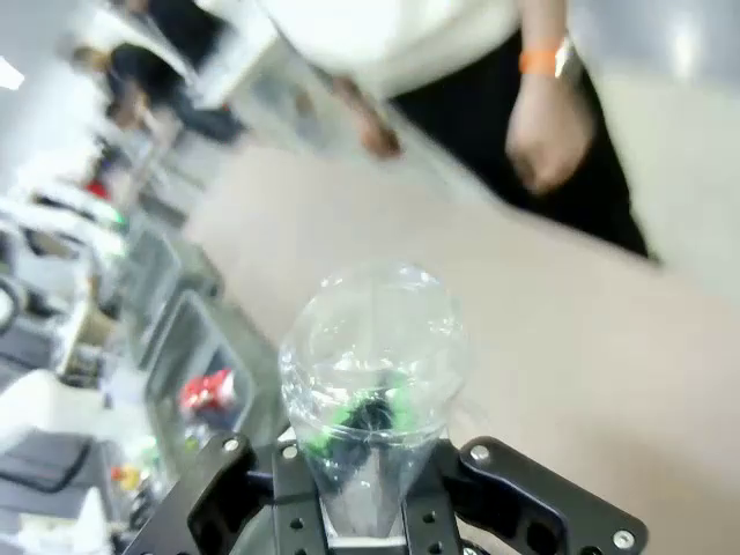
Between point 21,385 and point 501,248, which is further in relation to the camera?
point 21,385

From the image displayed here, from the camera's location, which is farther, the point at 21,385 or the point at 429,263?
the point at 21,385

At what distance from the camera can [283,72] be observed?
2390 mm

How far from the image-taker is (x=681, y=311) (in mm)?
255

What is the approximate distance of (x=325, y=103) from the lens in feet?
8.66

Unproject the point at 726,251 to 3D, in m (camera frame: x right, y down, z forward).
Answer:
(0.907, -0.089, 0.786)

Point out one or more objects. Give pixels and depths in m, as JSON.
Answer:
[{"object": "cup", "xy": [372, 370], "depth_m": 0.098}]

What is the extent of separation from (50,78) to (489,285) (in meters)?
5.45

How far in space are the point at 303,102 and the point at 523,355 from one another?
2.62 metres

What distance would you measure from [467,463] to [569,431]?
0.790ft

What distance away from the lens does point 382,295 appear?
11.0 cm

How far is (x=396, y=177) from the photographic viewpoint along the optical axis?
1.724ft

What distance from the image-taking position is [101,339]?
2.22 meters

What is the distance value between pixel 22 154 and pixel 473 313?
5622 mm

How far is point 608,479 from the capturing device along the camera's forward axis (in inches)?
9.89

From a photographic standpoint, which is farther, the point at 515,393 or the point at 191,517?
the point at 515,393

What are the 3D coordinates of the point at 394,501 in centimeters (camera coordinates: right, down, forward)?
(0.6, 4.8, 8.7)

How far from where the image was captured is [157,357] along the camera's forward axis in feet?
2.06
